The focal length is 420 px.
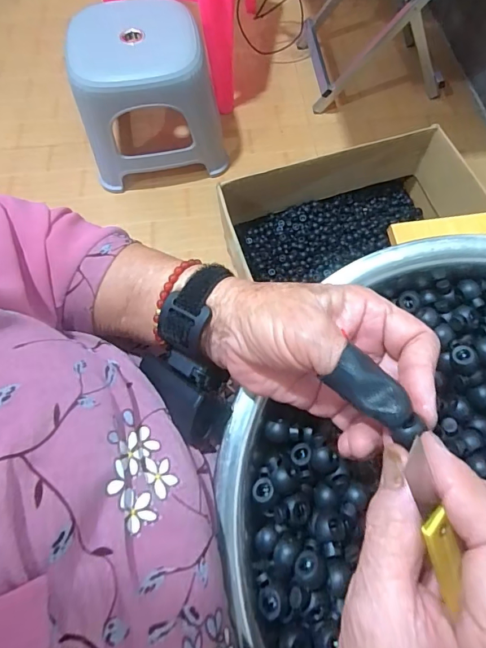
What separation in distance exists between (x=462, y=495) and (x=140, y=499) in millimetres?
152

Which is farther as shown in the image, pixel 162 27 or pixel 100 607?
pixel 162 27

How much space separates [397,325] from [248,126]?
960 mm

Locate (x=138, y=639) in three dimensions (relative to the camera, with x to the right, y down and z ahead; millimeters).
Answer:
(-43, 130, 230)

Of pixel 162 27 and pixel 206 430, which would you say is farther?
pixel 162 27

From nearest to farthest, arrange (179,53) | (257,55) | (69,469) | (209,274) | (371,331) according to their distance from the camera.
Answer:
(69,469) < (371,331) < (209,274) < (179,53) < (257,55)

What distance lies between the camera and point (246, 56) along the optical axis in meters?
1.082

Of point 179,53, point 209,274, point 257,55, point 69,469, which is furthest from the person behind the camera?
point 257,55

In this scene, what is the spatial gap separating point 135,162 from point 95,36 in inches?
10.43

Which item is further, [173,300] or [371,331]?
[173,300]

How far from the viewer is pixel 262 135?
101.1cm

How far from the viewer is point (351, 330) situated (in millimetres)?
244

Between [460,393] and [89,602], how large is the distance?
0.235 metres

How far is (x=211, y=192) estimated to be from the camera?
0.988 meters

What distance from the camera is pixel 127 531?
0.787ft

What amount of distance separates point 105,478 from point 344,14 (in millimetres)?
1541

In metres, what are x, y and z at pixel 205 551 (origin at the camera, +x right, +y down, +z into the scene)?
(-0.017, 0.110, 0.257)

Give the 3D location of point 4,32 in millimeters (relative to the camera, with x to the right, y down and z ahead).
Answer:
(-743, -910, 1170)

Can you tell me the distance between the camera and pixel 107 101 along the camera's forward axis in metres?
0.745

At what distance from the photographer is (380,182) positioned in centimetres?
89.6

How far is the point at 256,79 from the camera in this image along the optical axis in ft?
3.485

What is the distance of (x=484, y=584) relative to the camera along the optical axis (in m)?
0.167

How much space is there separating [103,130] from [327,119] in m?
0.584
